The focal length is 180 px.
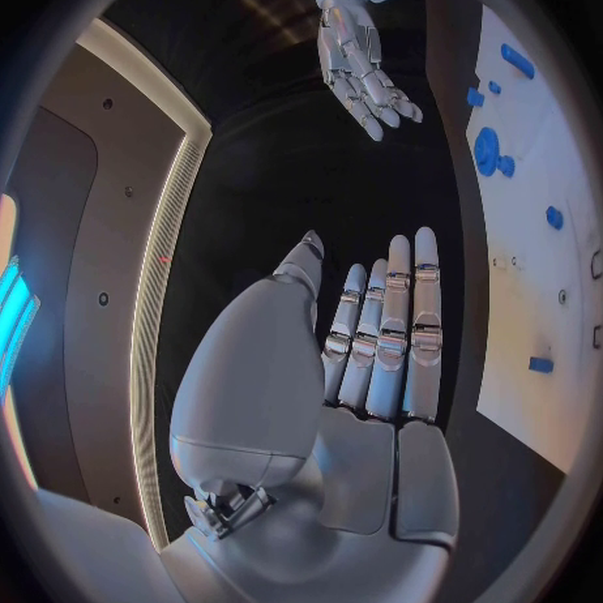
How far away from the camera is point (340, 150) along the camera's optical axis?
65.5 centimetres

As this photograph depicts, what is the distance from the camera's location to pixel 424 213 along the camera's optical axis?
1.644ft

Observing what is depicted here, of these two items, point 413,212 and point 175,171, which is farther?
point 175,171

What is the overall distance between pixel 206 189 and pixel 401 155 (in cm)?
116.8

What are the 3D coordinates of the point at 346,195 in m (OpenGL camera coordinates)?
(0.173, 0.327, -0.626)

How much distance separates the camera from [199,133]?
111.9 cm

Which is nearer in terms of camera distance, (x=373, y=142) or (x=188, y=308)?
(x=373, y=142)

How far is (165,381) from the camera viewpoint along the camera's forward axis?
1009 millimetres

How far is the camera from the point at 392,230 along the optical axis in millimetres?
548

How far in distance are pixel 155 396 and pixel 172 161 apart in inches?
57.80

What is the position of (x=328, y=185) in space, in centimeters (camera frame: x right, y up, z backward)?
(10.8, 37.4, -65.9)

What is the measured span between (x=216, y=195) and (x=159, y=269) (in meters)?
0.64

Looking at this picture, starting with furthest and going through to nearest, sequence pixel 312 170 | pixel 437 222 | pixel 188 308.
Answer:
pixel 188 308
pixel 312 170
pixel 437 222

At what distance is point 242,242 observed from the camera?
2.662 ft

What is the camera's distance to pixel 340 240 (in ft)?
2.03

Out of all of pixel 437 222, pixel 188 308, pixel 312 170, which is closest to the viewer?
pixel 437 222

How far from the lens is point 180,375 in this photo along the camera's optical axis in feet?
3.02

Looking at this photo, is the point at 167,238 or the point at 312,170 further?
the point at 167,238

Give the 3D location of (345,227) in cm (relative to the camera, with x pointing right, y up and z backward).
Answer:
(15.8, 21.5, -61.6)

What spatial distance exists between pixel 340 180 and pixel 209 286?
759 millimetres

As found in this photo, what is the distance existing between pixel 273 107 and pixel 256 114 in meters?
0.15

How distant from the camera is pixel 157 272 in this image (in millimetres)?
1068

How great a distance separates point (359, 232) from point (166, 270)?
134.3cm
